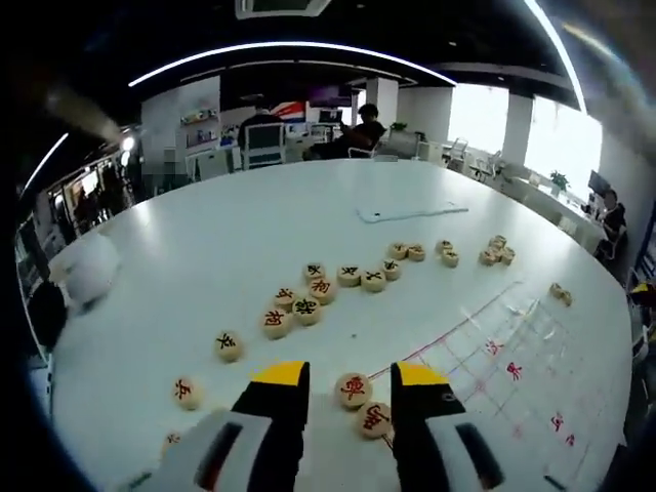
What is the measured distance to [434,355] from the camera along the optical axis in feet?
0.55

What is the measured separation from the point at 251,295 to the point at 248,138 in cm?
242.4

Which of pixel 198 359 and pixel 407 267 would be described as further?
pixel 407 267

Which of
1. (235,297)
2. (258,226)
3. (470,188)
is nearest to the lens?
(235,297)

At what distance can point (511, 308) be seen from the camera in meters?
0.21

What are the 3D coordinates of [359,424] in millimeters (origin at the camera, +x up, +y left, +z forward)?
(-105, -10, 115)

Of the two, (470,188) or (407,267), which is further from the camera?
(470,188)

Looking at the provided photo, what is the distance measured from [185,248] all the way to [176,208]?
27.7cm

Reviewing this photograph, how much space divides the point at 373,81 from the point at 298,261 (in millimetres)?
6576

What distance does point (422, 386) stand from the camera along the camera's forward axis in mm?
81

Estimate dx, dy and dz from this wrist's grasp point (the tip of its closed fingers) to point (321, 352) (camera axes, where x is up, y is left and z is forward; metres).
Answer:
(-0.022, 0.016, 0.047)

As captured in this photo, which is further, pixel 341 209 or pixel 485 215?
pixel 485 215

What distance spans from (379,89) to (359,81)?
0.81 m

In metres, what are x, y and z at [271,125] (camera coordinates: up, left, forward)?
(1.550, 0.802, 1.917)

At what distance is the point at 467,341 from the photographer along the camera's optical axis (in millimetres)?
176

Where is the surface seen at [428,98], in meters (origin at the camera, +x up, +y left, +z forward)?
(4.430, -2.254, 4.115)

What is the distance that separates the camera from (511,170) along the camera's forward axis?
304.4 centimetres

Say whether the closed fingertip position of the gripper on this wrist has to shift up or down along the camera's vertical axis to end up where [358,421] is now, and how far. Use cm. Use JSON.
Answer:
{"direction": "down", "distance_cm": 5.2}

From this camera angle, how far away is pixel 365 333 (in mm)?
188

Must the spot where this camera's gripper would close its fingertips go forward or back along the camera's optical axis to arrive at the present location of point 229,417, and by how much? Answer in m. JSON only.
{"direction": "back", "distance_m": 0.070}

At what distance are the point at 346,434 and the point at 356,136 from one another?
2.41 meters

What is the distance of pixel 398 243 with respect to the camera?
288mm

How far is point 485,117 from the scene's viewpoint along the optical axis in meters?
3.12

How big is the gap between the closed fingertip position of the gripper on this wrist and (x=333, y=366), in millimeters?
48

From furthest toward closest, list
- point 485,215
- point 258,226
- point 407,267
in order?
point 485,215 > point 258,226 > point 407,267

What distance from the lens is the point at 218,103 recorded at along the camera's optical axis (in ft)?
7.50

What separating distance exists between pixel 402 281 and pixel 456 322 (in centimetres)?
7.9
